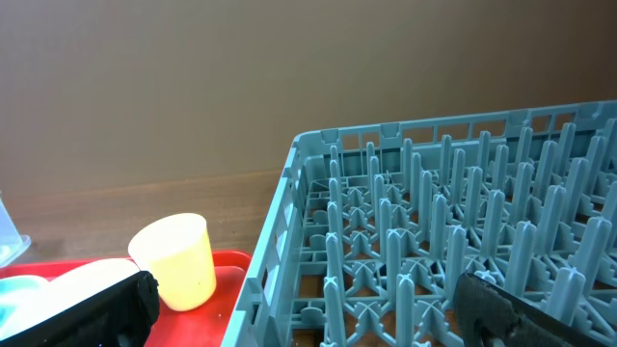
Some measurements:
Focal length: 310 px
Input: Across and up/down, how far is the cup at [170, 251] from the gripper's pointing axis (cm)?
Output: left: 13.2 centimeters, down: 12.3 centimeters
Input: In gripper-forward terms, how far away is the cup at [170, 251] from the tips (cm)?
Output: 17.0 centimeters
